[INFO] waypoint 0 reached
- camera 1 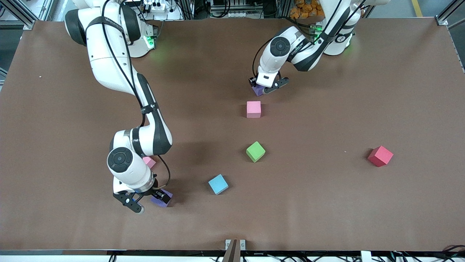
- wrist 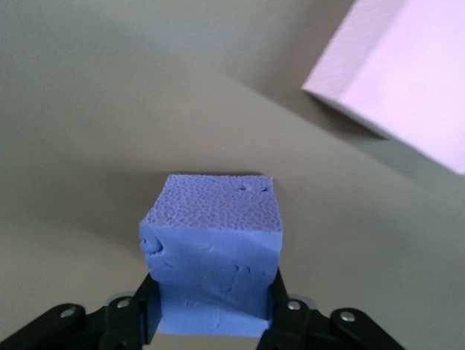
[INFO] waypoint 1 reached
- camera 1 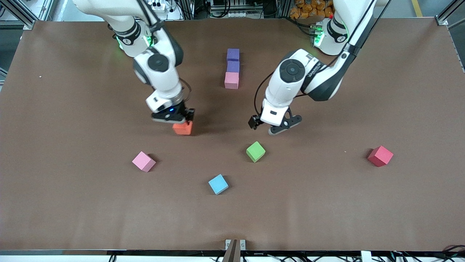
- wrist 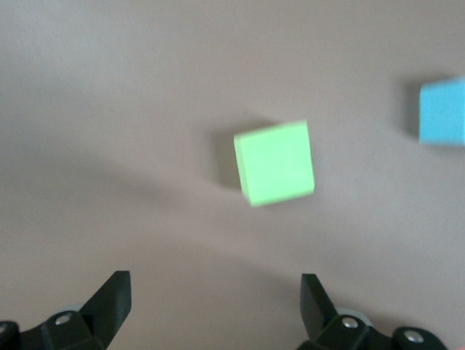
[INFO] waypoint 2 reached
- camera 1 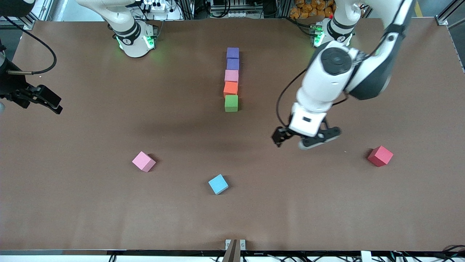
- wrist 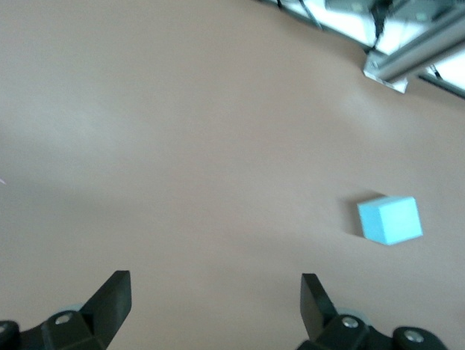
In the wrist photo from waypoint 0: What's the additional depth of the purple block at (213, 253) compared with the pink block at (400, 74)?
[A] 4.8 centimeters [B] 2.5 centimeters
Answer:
[B] 2.5 centimeters
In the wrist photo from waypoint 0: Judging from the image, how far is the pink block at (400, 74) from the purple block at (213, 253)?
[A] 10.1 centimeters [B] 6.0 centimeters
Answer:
[A] 10.1 centimeters
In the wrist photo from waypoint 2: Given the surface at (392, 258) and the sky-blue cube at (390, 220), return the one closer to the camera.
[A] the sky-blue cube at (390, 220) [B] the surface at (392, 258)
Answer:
[A] the sky-blue cube at (390, 220)
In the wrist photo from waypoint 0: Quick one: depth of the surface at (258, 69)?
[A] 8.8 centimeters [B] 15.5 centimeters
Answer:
[B] 15.5 centimeters
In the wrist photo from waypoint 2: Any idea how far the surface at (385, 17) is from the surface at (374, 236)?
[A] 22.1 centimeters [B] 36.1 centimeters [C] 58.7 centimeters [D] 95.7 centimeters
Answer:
[B] 36.1 centimeters
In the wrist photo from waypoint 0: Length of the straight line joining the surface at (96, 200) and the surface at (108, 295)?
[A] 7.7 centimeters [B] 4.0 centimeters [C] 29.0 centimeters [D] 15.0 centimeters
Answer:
[A] 7.7 centimeters
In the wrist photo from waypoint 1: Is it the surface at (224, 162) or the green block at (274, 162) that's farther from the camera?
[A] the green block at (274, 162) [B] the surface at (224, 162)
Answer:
[B] the surface at (224, 162)
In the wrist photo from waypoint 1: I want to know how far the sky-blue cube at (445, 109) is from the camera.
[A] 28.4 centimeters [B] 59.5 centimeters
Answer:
[A] 28.4 centimeters
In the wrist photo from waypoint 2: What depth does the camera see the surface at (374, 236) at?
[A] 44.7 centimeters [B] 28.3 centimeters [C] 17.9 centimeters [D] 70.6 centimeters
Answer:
[A] 44.7 centimeters
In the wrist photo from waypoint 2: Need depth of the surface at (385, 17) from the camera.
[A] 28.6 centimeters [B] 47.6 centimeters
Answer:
[B] 47.6 centimeters
